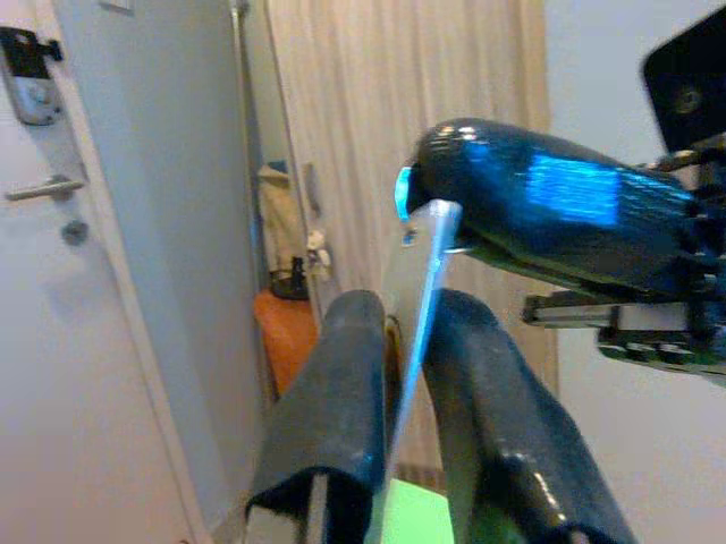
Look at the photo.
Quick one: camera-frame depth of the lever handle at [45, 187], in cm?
78.3 cm.
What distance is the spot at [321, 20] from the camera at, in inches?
33.0 in.
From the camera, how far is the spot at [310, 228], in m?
0.965 m.
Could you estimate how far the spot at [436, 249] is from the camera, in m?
0.081 m.
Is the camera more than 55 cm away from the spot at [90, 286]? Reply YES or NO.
YES.
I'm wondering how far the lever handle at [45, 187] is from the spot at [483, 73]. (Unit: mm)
759 mm.
